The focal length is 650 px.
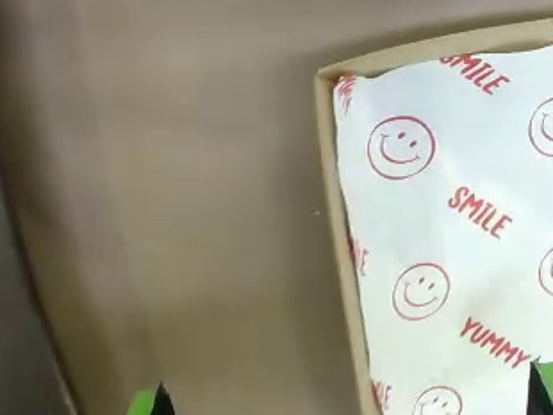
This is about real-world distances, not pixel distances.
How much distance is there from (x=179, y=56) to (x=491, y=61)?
0.278 ft

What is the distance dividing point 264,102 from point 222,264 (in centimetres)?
4.9

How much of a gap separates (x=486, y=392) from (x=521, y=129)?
0.086 metres

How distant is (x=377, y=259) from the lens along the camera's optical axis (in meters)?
0.181

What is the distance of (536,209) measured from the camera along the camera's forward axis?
17.5 cm

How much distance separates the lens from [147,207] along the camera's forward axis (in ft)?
0.615

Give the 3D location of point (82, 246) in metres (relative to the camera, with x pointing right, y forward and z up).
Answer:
(-0.060, 0.194, -0.012)

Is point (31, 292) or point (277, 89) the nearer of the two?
point (277, 89)

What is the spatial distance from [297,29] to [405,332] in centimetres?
9.4

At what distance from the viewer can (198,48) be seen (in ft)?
0.566

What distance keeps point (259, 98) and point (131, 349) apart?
0.091 metres

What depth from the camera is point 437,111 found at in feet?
0.548

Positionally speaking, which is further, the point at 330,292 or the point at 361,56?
the point at 330,292

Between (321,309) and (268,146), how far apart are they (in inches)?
2.01

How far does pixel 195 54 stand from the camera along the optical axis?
17.3 cm

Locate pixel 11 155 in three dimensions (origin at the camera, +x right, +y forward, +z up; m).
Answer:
(-0.082, 0.188, 0.015)

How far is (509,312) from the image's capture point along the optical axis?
0.186 meters

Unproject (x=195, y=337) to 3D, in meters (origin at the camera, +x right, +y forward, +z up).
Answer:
(-0.026, 0.199, -0.040)

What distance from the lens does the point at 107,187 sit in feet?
0.614

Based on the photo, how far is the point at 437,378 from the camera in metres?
0.194
